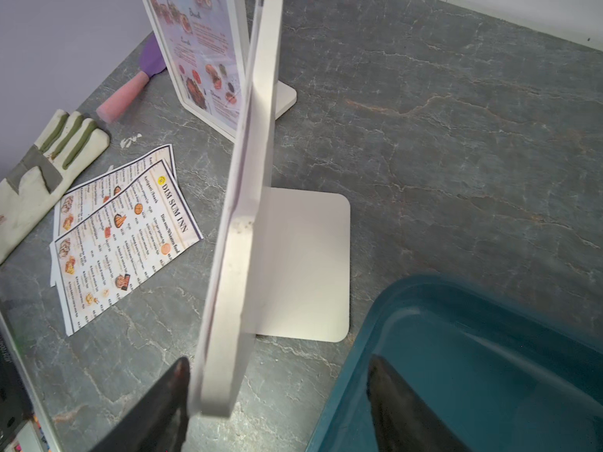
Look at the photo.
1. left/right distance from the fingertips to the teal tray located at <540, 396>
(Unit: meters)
right by 0.211m
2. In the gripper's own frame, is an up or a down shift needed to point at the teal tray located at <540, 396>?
down
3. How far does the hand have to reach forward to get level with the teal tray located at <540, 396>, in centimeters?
6.9cm
